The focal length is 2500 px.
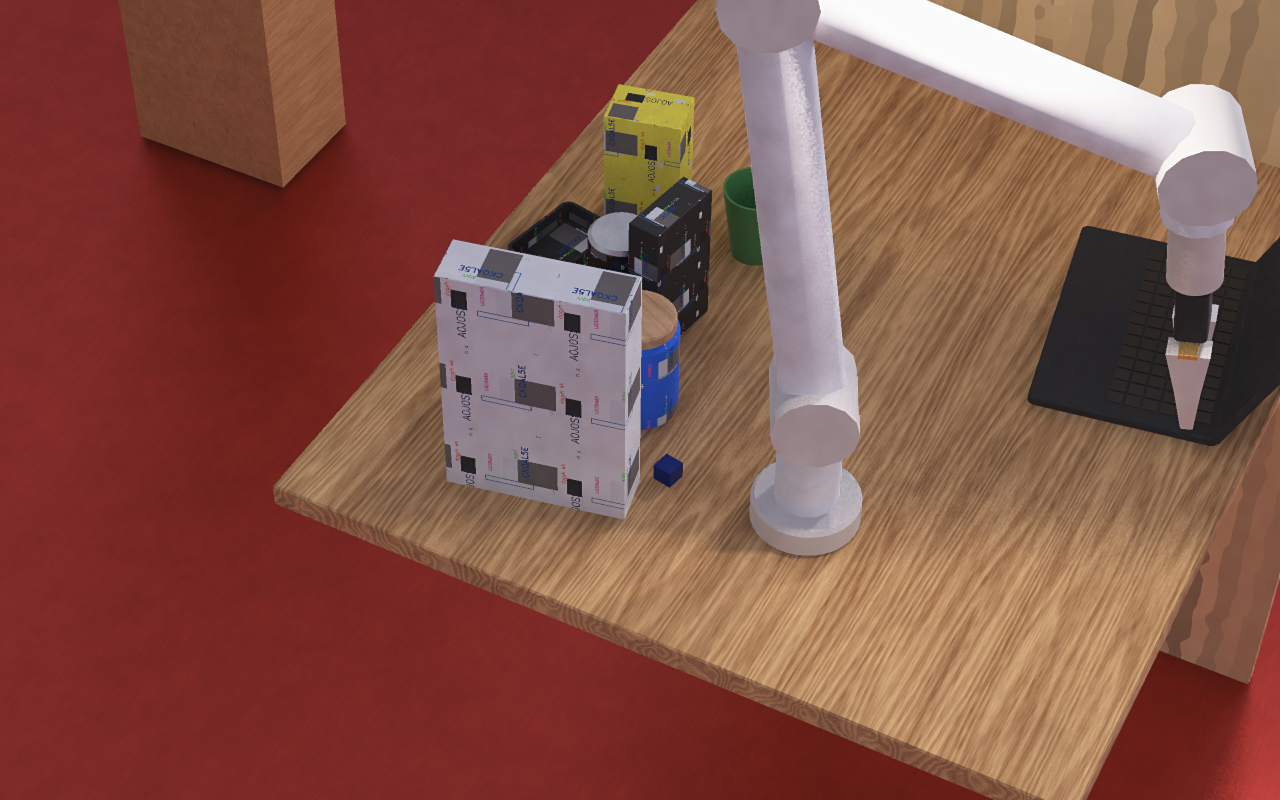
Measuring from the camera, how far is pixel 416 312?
4158mm

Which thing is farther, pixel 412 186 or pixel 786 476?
pixel 412 186

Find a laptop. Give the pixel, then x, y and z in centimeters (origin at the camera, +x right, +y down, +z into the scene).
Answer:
[1133,328], at (55.1, -8.0, 278.9)

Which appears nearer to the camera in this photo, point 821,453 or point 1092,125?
point 1092,125

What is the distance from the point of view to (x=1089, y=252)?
2.88 meters

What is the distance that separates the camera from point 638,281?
2.42 metres

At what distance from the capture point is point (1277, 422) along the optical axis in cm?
326.9

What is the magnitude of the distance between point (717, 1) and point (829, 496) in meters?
0.63

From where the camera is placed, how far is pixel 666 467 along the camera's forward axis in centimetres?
261.6

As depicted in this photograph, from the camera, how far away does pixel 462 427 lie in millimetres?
2564

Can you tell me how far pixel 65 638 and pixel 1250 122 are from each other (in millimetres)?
1833

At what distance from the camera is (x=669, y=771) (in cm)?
348.7

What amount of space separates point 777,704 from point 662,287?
504 millimetres

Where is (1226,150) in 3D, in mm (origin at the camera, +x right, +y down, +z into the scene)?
(513, -218, 2187)

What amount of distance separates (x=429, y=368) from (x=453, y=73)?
196.1 cm

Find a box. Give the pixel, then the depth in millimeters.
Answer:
(645, 146), 2829 millimeters

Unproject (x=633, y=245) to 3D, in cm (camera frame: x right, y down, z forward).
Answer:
(-0.7, -16.5, 267.4)

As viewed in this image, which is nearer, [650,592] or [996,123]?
[650,592]

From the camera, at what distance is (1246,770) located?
137.69 inches
